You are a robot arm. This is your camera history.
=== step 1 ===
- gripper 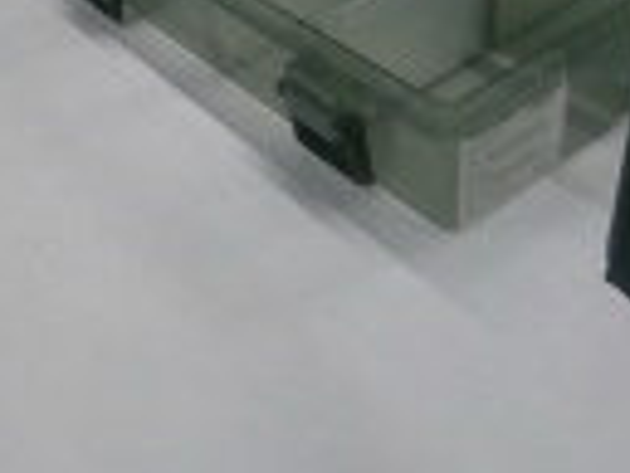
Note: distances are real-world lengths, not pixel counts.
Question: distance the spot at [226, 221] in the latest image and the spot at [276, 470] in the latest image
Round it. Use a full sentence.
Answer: As the crow flies, the spot at [226, 221] in the latest image to the spot at [276, 470] in the latest image is 3 inches.

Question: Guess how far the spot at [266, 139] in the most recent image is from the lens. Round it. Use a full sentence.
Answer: Measured from the camera, the spot at [266, 139] in the most recent image is 12 inches away.

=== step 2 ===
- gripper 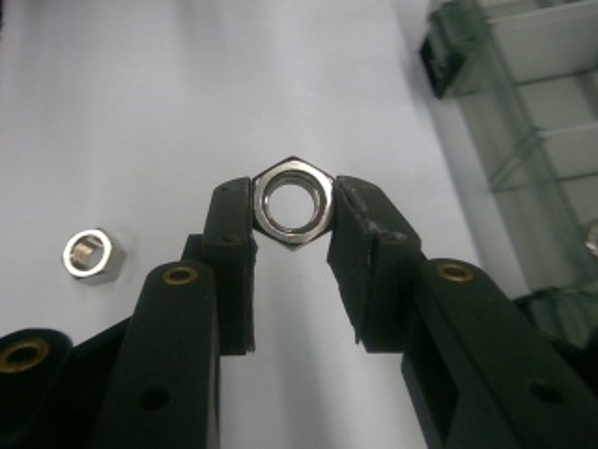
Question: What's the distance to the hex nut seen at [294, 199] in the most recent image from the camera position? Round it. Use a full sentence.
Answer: The picture puts the hex nut seen at [294, 199] in the most recent image at a depth of 7 inches.

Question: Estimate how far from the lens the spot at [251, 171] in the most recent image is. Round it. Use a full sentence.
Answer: Relative to the camera, the spot at [251, 171] in the most recent image sits at a depth of 7 inches.

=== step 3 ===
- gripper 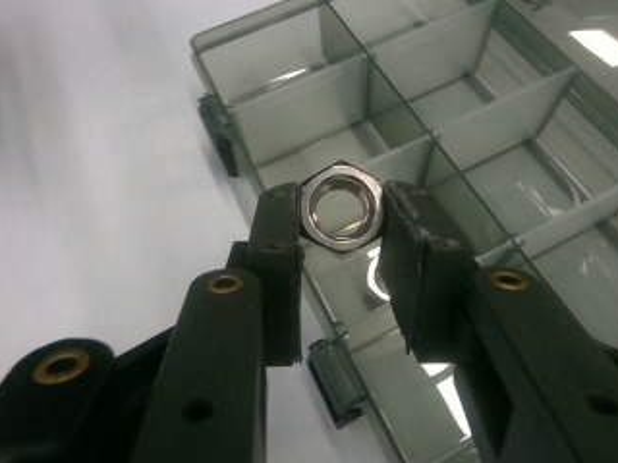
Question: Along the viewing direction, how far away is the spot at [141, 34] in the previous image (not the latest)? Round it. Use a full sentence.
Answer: The distance from the camera to the spot at [141, 34] in the previous image (not the latest) is 8 inches.

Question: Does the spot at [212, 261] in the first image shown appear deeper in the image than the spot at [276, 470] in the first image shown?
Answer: yep

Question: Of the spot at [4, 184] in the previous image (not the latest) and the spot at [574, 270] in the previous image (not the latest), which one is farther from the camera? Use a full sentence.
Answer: Of the spot at [574, 270] in the previous image (not the latest) and the spot at [4, 184] in the previous image (not the latest), the more distant from the viewpoint is the spot at [4, 184] in the previous image (not the latest).

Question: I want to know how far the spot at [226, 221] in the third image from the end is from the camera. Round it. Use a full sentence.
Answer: The spot at [226, 221] in the third image from the end sits 11 inches from the camera.

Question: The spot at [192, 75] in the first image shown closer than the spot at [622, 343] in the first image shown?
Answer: nope

